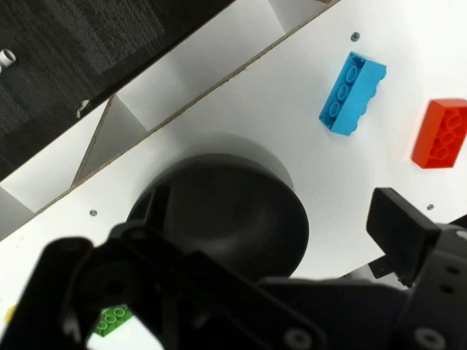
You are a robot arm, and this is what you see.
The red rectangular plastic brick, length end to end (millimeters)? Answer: 68 millimeters
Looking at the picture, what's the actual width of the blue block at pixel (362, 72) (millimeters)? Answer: 33 millimeters
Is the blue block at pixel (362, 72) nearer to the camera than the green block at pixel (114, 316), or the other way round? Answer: the blue block
